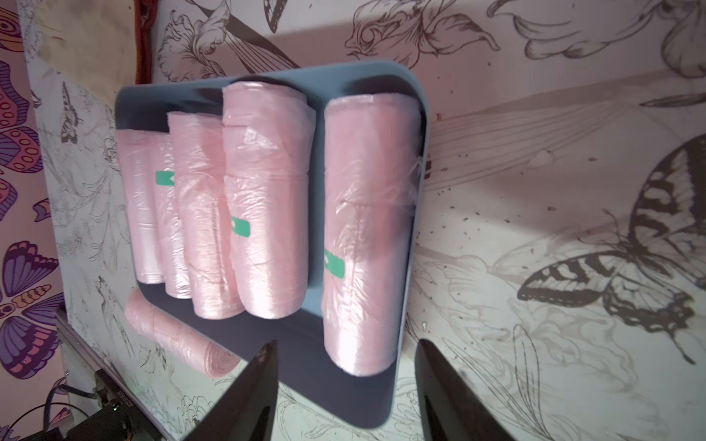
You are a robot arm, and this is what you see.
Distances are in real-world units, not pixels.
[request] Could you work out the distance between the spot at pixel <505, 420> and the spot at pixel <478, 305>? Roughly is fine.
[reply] around 3 in
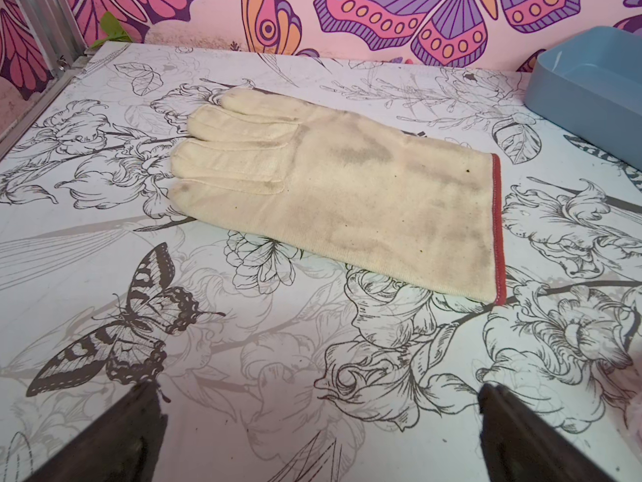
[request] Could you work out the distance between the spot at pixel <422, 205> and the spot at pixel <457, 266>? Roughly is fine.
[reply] around 2 in
